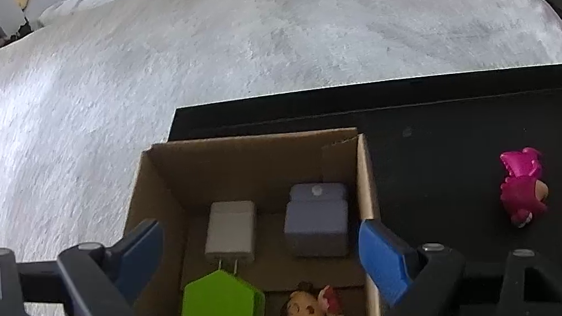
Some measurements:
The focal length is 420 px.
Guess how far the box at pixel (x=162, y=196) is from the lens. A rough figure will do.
The box at pixel (x=162, y=196) sits about 0.30 m away.
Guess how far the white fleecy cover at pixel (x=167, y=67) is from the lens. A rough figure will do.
The white fleecy cover at pixel (x=167, y=67) sits about 0.54 m away.
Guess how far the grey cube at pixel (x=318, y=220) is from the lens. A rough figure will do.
The grey cube at pixel (x=318, y=220) sits about 0.28 m away.
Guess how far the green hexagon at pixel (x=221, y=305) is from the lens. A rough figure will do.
The green hexagon at pixel (x=221, y=305) sits about 0.25 m away.
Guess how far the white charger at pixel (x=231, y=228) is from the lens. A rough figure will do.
The white charger at pixel (x=231, y=228) sits about 0.31 m away.
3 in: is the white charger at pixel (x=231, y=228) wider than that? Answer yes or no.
No
